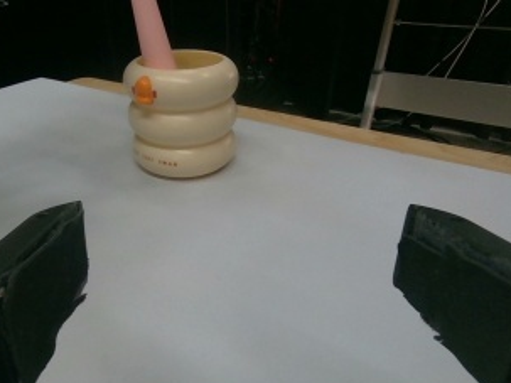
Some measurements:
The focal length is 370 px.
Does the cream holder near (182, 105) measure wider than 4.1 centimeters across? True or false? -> true
